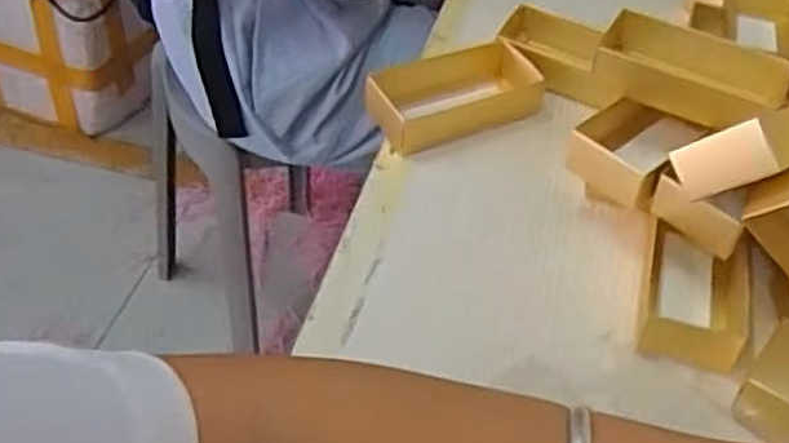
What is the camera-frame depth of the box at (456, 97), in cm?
62.1
